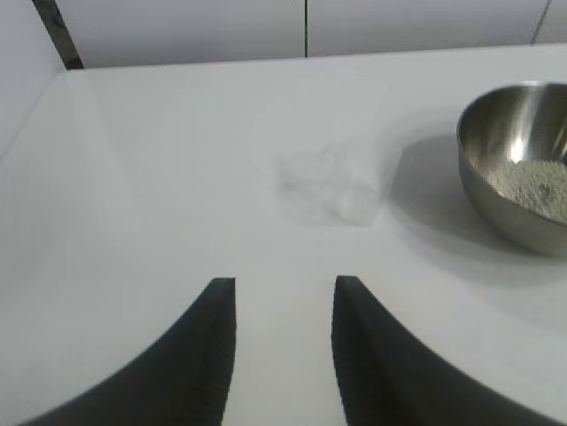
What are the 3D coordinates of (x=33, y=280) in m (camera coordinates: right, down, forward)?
(-0.254, 0.078, 0.457)

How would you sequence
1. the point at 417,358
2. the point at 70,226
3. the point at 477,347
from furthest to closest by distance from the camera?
the point at 70,226 → the point at 477,347 → the point at 417,358

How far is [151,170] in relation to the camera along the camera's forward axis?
55.3 centimetres

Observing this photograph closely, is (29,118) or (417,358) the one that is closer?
(417,358)

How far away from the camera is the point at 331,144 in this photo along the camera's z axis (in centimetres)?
56.9

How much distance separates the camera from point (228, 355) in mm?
109

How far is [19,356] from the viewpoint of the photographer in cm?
40.5

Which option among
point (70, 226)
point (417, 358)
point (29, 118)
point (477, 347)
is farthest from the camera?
point (29, 118)

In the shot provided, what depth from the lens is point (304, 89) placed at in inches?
25.31

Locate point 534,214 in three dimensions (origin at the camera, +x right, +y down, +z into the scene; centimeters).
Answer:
(20.2, 1.1, 37.9)

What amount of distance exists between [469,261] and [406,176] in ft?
0.405

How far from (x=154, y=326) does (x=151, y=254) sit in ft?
0.270

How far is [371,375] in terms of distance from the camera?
82 millimetres

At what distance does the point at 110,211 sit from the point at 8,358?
174 mm

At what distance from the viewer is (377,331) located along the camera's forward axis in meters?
0.090

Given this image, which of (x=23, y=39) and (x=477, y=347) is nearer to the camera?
(x=477, y=347)

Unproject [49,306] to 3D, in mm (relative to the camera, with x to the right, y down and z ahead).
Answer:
(-227, 99, 436)

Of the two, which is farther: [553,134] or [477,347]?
[553,134]

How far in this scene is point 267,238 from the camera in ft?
1.576

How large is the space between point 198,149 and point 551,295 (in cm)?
41.4

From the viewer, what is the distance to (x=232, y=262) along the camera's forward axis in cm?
46.2

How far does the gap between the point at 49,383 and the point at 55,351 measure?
29mm

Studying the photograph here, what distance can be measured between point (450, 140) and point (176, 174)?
0.336 m
